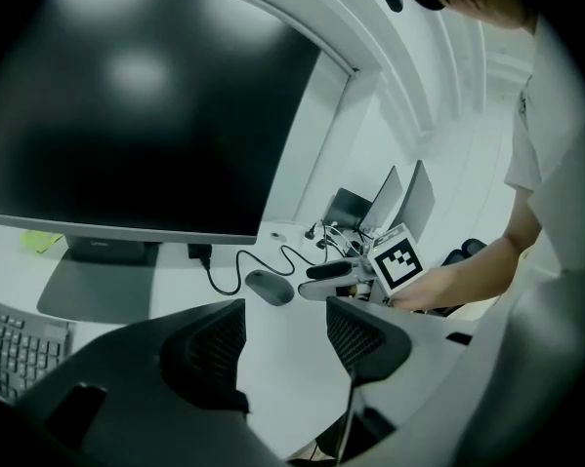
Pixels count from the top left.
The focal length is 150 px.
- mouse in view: Yes.
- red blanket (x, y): Not visible.
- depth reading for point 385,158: 91.8 cm.
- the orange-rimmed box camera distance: No orange-rimmed box in this image.
